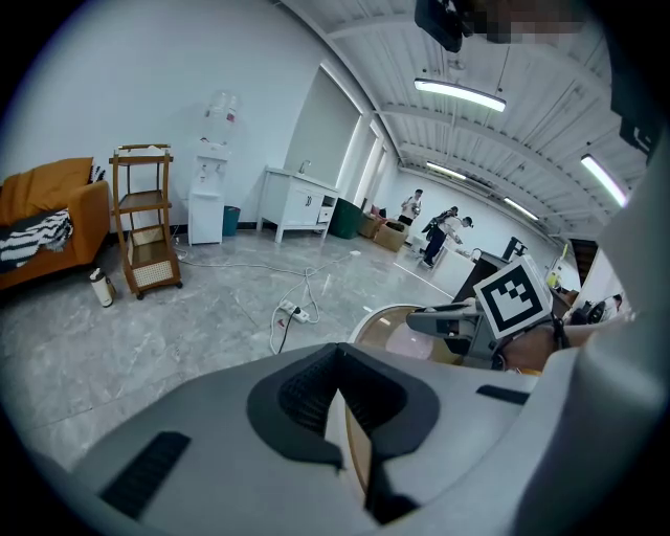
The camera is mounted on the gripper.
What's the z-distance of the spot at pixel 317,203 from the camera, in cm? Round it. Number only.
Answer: 194
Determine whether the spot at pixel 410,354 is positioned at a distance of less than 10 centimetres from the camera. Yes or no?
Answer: no
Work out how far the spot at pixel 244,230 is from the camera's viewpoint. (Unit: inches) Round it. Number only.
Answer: 67
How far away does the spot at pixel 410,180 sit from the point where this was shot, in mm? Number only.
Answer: 4653
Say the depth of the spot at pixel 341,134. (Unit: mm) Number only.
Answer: 2330
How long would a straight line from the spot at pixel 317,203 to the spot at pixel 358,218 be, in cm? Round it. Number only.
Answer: 100
